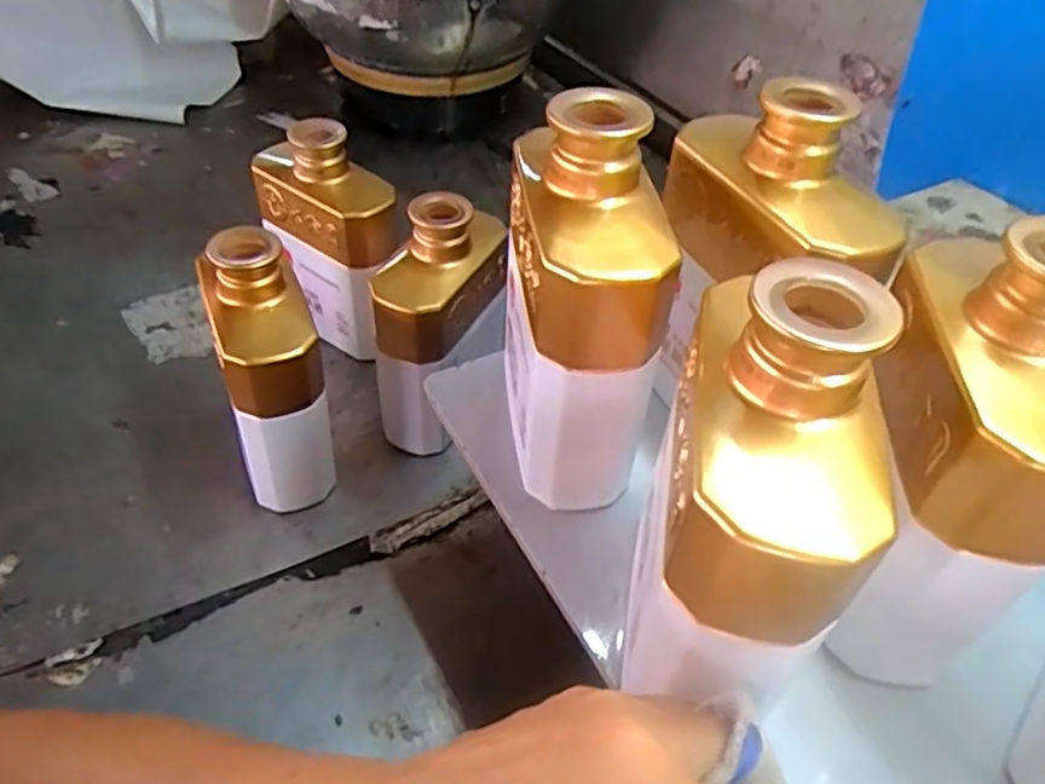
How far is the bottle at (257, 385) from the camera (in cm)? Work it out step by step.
Opposite edges: (235, 226), (310, 507)
Actual span ~ 18.1 cm
Span in the image = sqrt((310 - 235)**2 + (507 - 226)**2) = 291 px
Focal length ~ 740 px
Depth = focal length * actual span / span in the image = 740 * 18.1 / 291 = 46.0 cm
